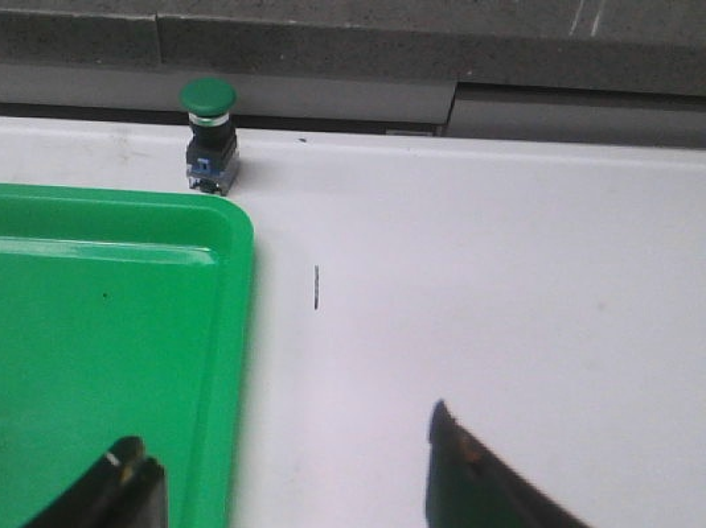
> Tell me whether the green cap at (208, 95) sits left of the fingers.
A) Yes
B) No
A)
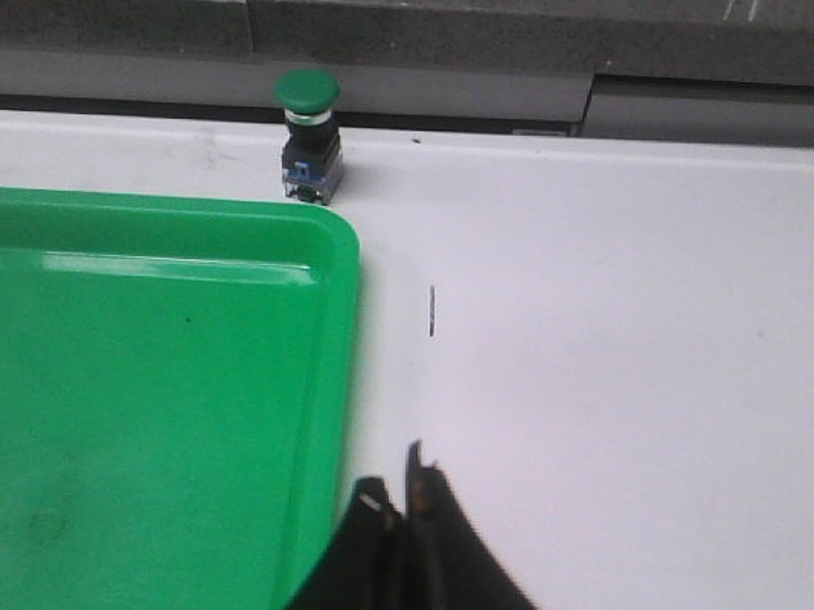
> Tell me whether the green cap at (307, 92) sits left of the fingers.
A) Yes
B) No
A)
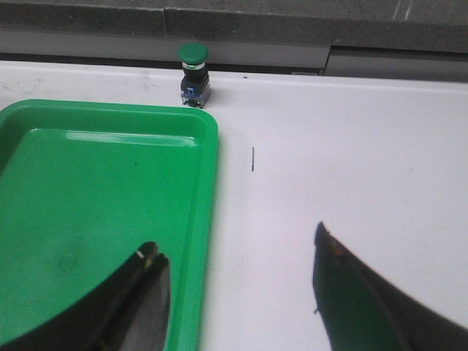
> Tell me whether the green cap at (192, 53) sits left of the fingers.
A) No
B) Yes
B)
